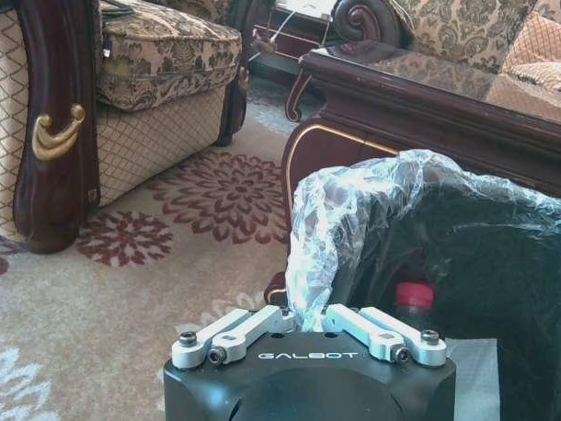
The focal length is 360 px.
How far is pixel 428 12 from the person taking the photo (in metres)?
1.942

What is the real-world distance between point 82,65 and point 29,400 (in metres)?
0.547

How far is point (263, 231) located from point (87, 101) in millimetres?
531

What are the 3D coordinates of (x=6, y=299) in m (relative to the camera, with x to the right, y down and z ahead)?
(-0.494, 0.160, 0.642)

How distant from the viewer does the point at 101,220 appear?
894 millimetres

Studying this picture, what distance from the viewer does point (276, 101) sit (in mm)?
2226

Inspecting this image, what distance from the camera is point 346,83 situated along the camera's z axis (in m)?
0.503

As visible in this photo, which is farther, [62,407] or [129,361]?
[129,361]

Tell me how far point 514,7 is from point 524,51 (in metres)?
0.248

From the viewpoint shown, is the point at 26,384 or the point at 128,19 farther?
the point at 128,19

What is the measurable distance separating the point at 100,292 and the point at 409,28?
5.117ft

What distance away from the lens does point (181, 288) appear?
2.505ft

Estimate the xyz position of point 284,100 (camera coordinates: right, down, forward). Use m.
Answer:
(0.026, -0.684, 2.274)

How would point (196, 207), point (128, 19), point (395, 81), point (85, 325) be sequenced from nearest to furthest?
point (395, 81) → point (85, 325) → point (128, 19) → point (196, 207)

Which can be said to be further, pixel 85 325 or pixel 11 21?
pixel 85 325

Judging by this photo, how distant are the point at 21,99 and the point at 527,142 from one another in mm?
751

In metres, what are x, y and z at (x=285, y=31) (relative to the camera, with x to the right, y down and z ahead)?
(0.025, -0.851, 1.737)

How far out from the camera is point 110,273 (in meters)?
0.753

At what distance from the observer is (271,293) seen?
2.488ft

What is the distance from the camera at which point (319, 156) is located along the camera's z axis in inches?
23.40

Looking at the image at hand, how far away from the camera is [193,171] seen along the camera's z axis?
1221 mm

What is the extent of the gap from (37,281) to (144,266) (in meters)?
0.202

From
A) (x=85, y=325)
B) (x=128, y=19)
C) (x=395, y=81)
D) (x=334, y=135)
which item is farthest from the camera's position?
(x=128, y=19)
